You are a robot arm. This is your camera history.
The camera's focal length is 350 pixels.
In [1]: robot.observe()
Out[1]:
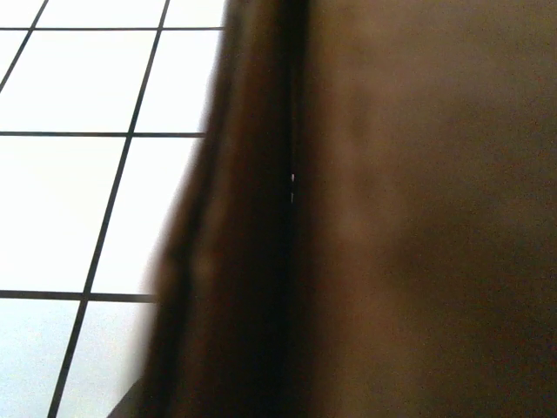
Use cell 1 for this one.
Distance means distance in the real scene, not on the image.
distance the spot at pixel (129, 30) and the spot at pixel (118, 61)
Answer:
Between the spot at pixel (129, 30) and the spot at pixel (118, 61), the distance is 33 millimeters.
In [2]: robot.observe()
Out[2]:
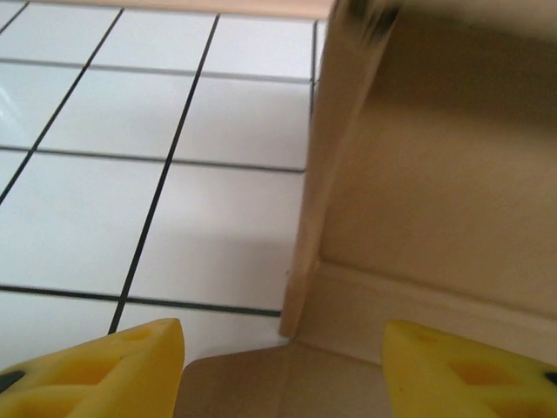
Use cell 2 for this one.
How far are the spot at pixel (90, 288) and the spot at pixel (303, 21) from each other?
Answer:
The vector from the spot at pixel (90, 288) to the spot at pixel (303, 21) has a length of 313 millimeters.
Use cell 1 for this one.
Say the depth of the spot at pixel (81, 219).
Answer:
The spot at pixel (81, 219) has a depth from the camera of 188 millimeters.
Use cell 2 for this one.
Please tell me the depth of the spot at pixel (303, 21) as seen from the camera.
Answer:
The spot at pixel (303, 21) sits 349 millimeters from the camera.
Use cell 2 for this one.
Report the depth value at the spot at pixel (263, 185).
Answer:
The distance between the lens and the spot at pixel (263, 185) is 233 millimeters.
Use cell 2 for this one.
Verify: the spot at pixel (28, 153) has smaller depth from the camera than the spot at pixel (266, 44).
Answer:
yes
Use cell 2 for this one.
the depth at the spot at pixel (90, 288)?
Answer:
The camera sees the spot at pixel (90, 288) at a depth of 190 millimeters.
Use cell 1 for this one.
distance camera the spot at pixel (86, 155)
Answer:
The image puts the spot at pixel (86, 155) at a depth of 208 millimeters.
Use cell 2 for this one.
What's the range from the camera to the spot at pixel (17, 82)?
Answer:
Measured from the camera, the spot at pixel (17, 82) is 286 millimeters away.
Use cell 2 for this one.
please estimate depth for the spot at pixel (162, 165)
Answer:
The spot at pixel (162, 165) is at a depth of 240 millimeters.
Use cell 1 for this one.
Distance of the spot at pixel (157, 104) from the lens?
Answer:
The image puts the spot at pixel (157, 104) at a depth of 224 millimeters.
